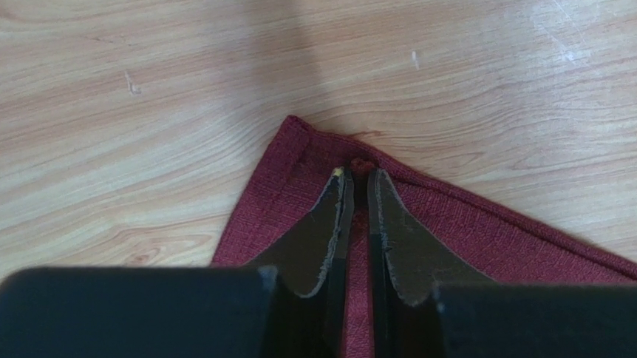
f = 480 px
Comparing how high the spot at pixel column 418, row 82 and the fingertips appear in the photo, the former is higher.
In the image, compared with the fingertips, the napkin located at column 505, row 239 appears lower.
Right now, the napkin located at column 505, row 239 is 2 in from the gripper tips.
